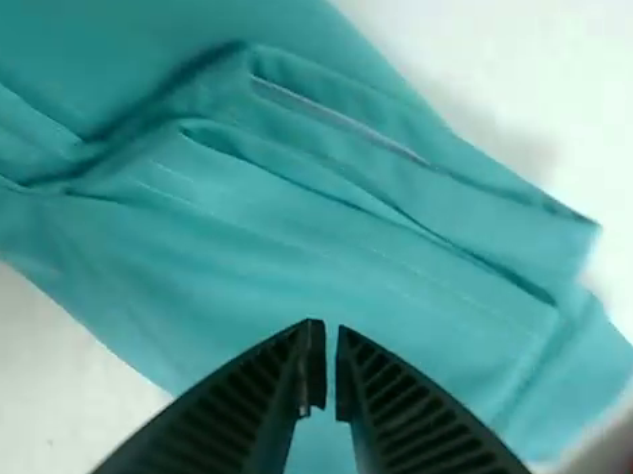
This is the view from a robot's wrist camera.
The point at [30, 269] and the teal shirt at [182, 172] sit about 52mm from each other.
The straight-line distance between the point at [122, 373] and the point at [255, 15] is 110mm.
The estimated depth of the teal shirt at [182, 172] from the camera is 170mm.
Relative to the camera, the point at [2, 277] sits at a depth of 179mm.
The actual distance between the point at [2, 277] and the point at [616, 112] is close to 183mm.
The depth of the point at [598, 284] is 186mm.
Seen from the camera, the point at [30, 269] lies at a depth of 178mm.
The estimated depth of the point at [19, 118] from the camera is 171mm.
